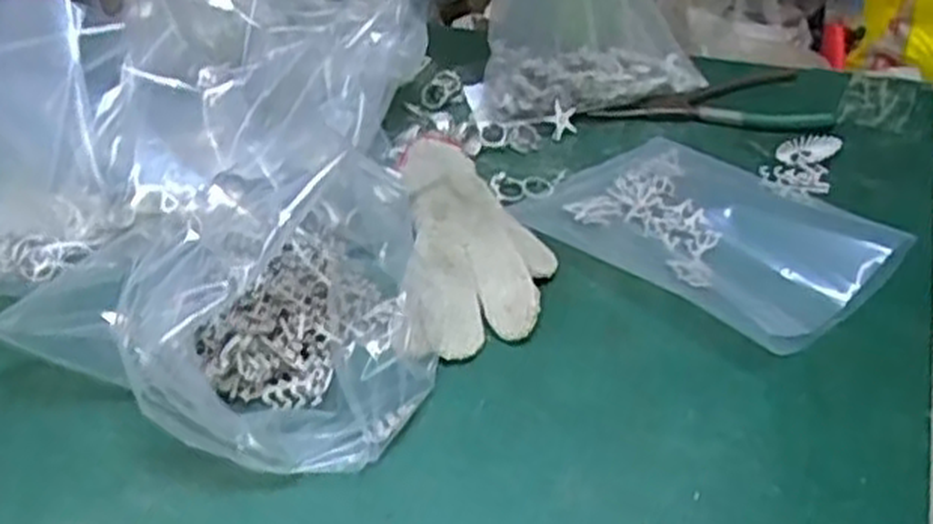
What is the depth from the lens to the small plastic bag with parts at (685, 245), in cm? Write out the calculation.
Edges: (509, 207), (912, 243)
Physical size across the line of sight ≈ 24.8 cm
Apparent size = √((912 - 509)² + (243 - 207)²) = 405 px
Focal length ≈ 880 px
Distance from the camera = focal length × physical size / apparent size = 880 × 24.8 / 405 = 53.9 cm
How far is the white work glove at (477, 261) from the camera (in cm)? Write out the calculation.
Edges: (447, 139), (447, 360)
Physical size across the line of sight ≈ 13.5 cm
Apparent size = 360 - 139 = 221 px
Distance from the camera = focal length × physical size / apparent size = 880 × 13.5 / 221 = 53.8 cm
